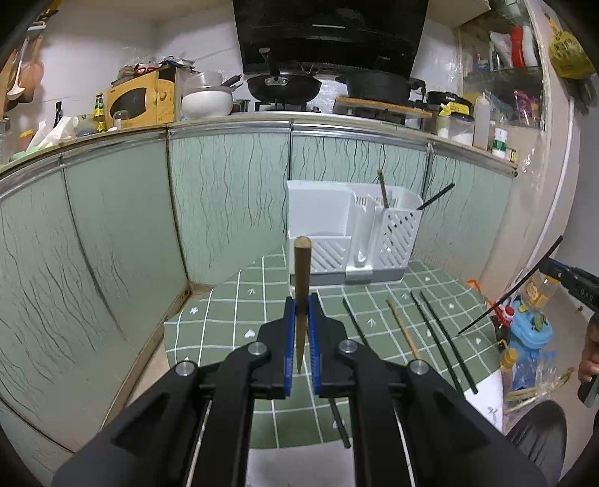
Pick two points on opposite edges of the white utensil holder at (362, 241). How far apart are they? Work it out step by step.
Real size ≈ 18.5 cm
Opposite edges: (354, 183), (354, 281)
Apparent size = 281 − 183 = 98 px
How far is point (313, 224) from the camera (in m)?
0.382
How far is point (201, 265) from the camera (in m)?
0.915
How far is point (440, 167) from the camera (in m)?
0.619
